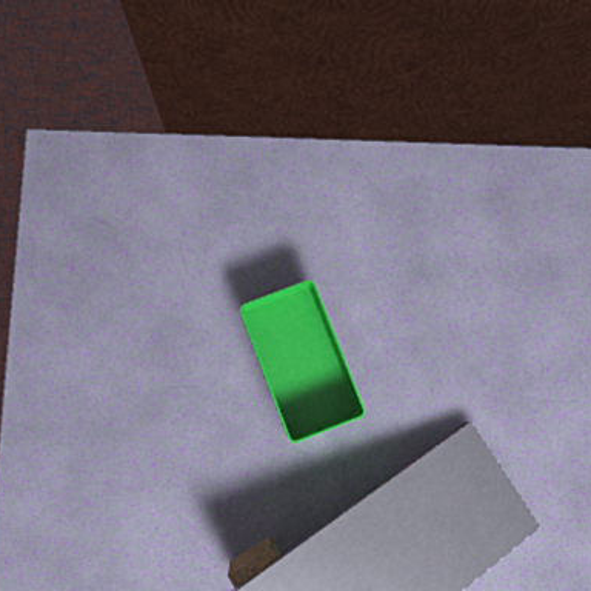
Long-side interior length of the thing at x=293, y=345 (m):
0.106
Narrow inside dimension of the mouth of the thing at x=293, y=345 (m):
0.057
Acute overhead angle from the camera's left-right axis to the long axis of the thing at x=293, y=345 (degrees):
69
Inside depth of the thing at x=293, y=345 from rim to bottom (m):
0.032
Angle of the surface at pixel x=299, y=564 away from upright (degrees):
76
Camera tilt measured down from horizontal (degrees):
81
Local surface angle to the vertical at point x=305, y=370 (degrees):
90
